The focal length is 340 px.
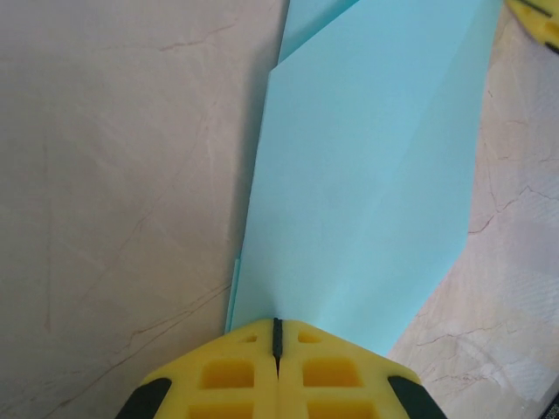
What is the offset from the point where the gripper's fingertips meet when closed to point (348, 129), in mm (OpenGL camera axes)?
(19, 57, -1)

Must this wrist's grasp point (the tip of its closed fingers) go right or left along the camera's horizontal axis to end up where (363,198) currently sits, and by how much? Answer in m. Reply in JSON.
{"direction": "right", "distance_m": 0.026}

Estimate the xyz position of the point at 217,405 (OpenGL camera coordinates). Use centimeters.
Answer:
(-1.0, -3.3, -5.8)

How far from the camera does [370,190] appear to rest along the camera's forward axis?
10.6cm

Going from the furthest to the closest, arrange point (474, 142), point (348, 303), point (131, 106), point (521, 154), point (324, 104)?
1. point (521, 154)
2. point (474, 142)
3. point (348, 303)
4. point (324, 104)
5. point (131, 106)

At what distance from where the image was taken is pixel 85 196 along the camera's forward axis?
6.0 cm

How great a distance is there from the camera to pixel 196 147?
0.071 meters

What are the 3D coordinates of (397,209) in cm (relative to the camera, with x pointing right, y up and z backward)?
(4.2, 0.0, -11.8)

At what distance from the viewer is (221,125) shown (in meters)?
0.073

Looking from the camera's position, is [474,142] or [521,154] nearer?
[474,142]

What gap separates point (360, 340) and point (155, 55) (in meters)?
0.108

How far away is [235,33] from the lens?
0.070m

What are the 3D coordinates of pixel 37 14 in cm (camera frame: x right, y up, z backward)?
(-3.6, 3.0, -5.1)

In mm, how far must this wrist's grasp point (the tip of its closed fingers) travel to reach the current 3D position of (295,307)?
10

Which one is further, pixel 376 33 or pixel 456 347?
pixel 456 347

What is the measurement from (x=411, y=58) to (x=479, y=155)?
6.4 centimetres

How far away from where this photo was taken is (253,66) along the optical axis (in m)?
0.074

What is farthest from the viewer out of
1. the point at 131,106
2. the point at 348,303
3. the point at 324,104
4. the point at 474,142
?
the point at 474,142

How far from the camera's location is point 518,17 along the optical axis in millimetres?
138

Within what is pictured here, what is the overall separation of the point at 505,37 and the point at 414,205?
81 millimetres

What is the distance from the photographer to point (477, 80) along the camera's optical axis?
0.131 metres

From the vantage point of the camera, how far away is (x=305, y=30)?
0.080 meters

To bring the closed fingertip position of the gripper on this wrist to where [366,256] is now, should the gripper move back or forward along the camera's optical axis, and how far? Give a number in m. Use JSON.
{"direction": "forward", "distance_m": 0.019}

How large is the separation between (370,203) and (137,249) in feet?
0.230

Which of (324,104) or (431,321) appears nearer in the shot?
(324,104)

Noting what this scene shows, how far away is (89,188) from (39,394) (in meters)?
0.039
